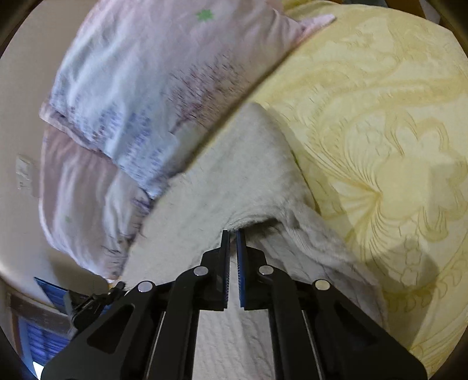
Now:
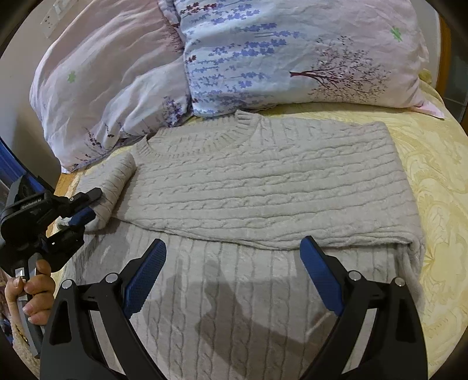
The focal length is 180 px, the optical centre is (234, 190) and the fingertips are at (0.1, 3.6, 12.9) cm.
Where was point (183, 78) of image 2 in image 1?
[131, 179]
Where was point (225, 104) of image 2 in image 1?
[160, 181]
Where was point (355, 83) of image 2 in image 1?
[215, 92]
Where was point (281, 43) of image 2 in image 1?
[148, 120]
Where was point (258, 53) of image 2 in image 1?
[144, 137]
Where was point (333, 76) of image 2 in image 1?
[196, 105]
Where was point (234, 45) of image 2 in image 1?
[130, 143]
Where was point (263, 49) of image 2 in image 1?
[144, 132]
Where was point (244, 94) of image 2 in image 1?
[162, 169]
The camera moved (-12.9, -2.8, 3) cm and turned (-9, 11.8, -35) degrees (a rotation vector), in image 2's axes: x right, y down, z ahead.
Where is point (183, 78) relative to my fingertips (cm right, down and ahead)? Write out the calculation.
In image 1: (131, 179)
Lens distortion: too large to triangulate
Depth ≈ 24.3 cm
Right of the camera ≈ -8.2 cm
Down from the camera ≈ -18.1 cm
From the fingertips = (right, down, depth) - fingertips = (-8.2, -18.1, 24.3) - (0.1, 3.6, 12.9) = (-8.3, -21.7, 11.4) cm
Is that point where the fingertips would close? no
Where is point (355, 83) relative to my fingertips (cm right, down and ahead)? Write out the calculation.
In image 1: (215, 92)
Lens distortion: too large to triangulate
Depth ≈ 16.0 cm
Right of the camera ≈ 15.6 cm
Down from the camera ≈ -13.7 cm
From the fingertips = (right, down, depth) - fingertips = (15.6, -13.7, 16.0) - (0.1, 3.6, 12.9) = (15.5, -17.3, 3.1) cm
Is that point where the fingertips would close? no
